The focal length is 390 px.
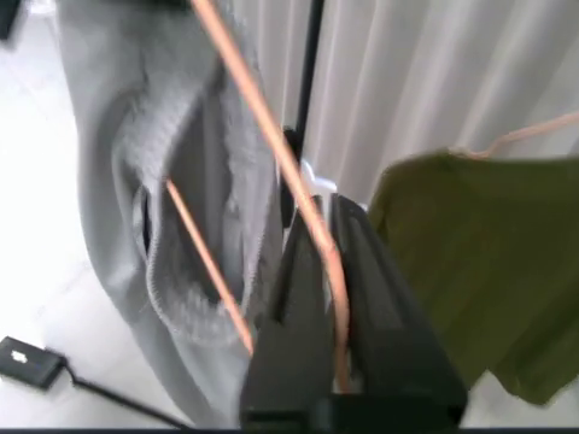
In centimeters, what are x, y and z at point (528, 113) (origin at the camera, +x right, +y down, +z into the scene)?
(62.8, -27.1, 100.3)

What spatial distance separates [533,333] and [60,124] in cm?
209.7

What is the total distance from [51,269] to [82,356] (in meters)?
0.365

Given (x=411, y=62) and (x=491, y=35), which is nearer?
(x=491, y=35)

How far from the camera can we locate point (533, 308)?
0.581 meters

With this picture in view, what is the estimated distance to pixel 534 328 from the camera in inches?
25.03

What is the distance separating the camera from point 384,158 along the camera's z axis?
1.487 metres

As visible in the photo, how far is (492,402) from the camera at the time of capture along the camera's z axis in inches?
46.48

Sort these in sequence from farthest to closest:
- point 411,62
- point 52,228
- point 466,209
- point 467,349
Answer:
1. point 52,228
2. point 411,62
3. point 467,349
4. point 466,209

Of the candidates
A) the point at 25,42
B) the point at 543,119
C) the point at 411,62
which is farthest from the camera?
the point at 25,42

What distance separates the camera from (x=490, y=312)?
0.604m

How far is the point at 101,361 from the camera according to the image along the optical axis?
1.161 meters

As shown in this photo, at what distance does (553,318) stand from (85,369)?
1184 millimetres

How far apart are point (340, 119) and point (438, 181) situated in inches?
45.00

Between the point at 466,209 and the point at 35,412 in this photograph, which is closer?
the point at 466,209

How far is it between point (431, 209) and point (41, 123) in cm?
203.3

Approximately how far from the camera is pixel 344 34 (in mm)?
1346

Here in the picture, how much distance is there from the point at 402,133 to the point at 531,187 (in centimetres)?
97.4

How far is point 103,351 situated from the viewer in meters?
1.182

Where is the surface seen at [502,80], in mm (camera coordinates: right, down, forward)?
(564, -363, 1015)

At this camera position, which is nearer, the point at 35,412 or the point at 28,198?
the point at 35,412

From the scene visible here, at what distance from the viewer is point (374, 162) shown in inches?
60.21

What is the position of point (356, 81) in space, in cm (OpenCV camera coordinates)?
(24.1, -49.0, 139.9)
